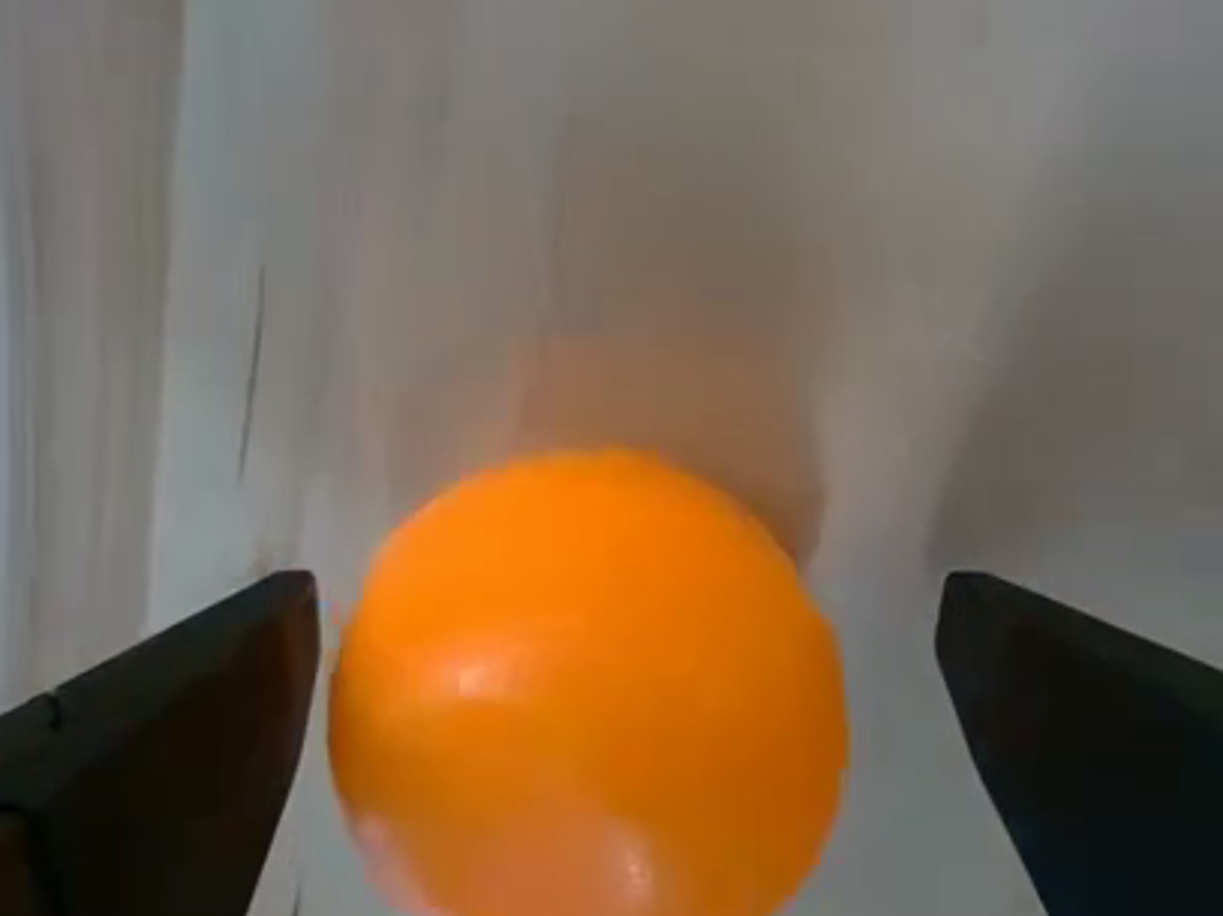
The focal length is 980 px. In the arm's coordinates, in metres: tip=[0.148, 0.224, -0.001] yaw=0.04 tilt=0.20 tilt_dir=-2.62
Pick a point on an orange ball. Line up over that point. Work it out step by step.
Orange ball: pixel (587, 707)
Spot straight below the gripper: (653, 623)
Error right in the image ≈ -0.003 m
Error up in the image ≈ 0.008 m, ignoring height (the point only appears below the landing spot because of the viewpoint)
Image right, in the arm's axes = (cos(yaw), sin(yaw)) = (cos(0.04), sin(0.04)) = (0.999, 0.040)
Image up, in the arm's axes = (-sin(yaw), cos(yaw)) = (-0.040, 0.999)
Move = error right · image right + error up · image up = -0.003 · (0.999, 0.040) + 0.008 · (-0.040, 0.999) = (-0.003, 0.008) m
Goal = tip + move = (0.148, 0.224) + (-0.003, 0.008) = (0.145, 0.232) m
Length of the move = √((-0.003)² + 0.008²) = 0.009 m
Lined up already (within 0.02 m)? 0.009 < 0.02, so yes
